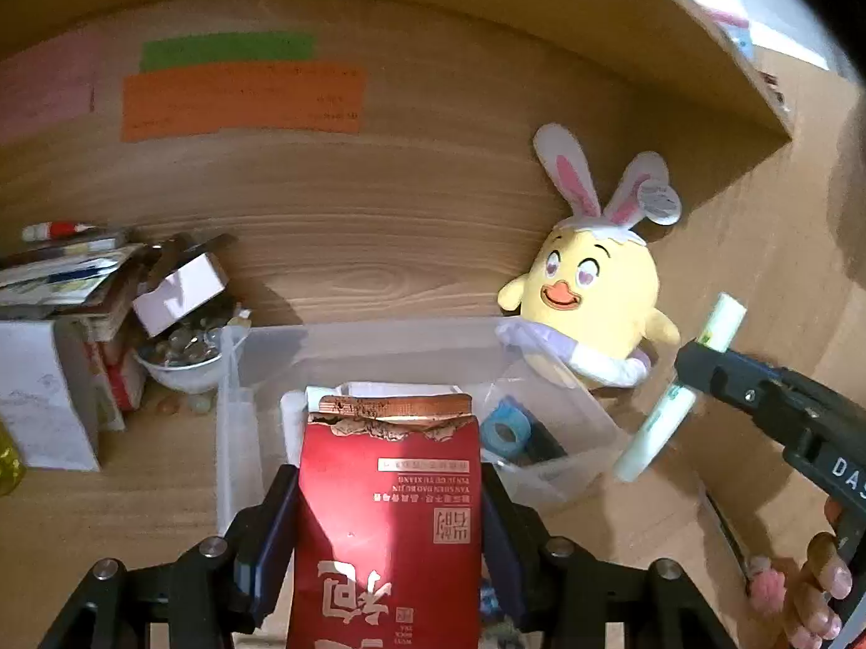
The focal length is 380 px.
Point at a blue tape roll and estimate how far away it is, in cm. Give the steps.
Pixel: (507, 421)
Opposite edges: (495, 453), (517, 408)
Size in pixels = √((517 − 495)² + (453 − 408)²) = 50 px
True size ≈ 3.9 cm
Distance = focal length × true size ÷ size in pixels = 380 × 3.9 ÷ 50 = 29.6 cm
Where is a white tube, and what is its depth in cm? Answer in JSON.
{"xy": [708, 337], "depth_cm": 12.3}
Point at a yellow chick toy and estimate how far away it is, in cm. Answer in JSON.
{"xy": [587, 294], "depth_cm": 31.7}
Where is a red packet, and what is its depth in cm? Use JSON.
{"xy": [382, 642], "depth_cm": 8.3}
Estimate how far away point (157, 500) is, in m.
0.228
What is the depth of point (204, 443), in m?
0.276
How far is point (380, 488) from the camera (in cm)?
10.4
